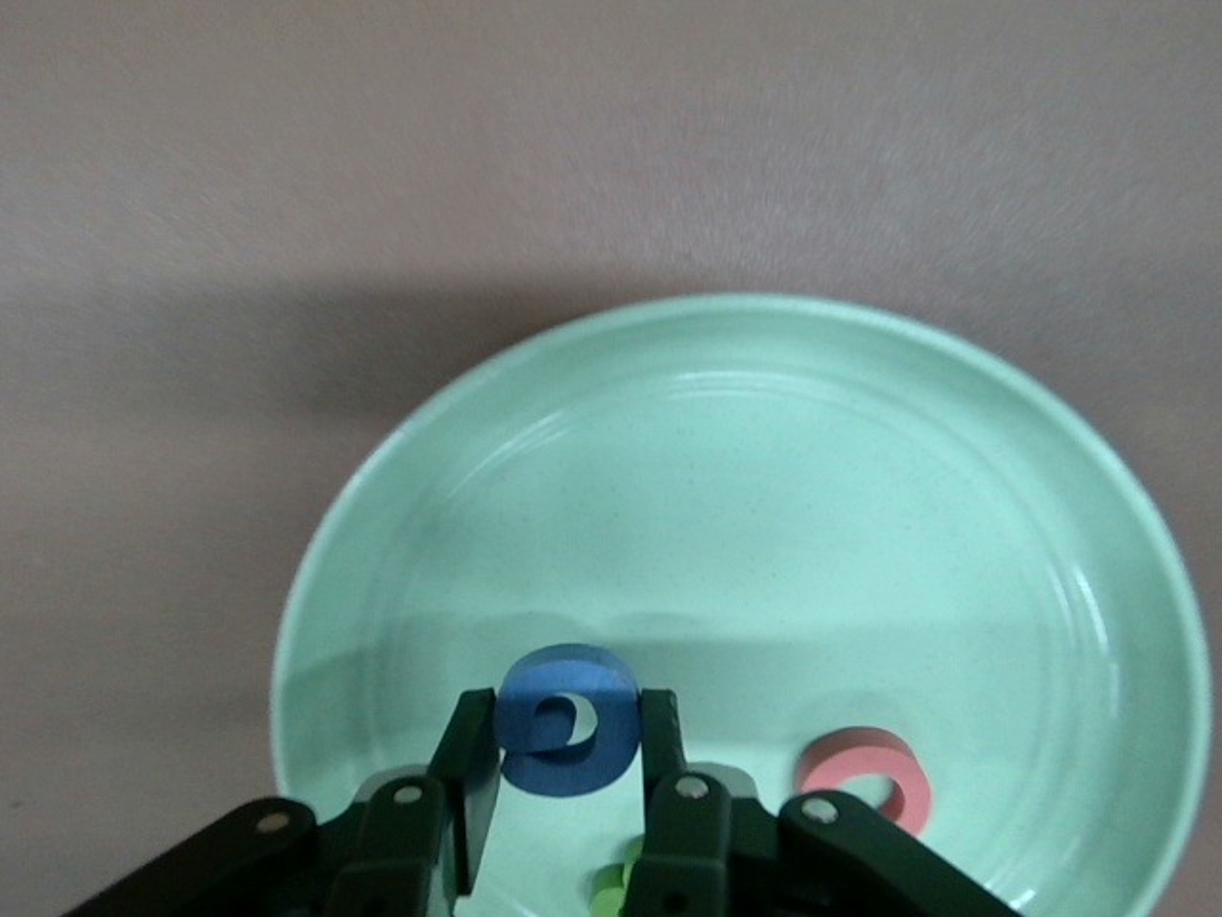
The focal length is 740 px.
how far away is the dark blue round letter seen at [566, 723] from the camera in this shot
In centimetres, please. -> I'd estimate 14.9 centimetres.
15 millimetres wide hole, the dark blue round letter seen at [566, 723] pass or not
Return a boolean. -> False
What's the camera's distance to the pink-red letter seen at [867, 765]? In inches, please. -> Depth: 6.9 inches.
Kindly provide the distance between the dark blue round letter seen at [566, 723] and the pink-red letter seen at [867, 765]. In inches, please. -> roughly 3.1 inches
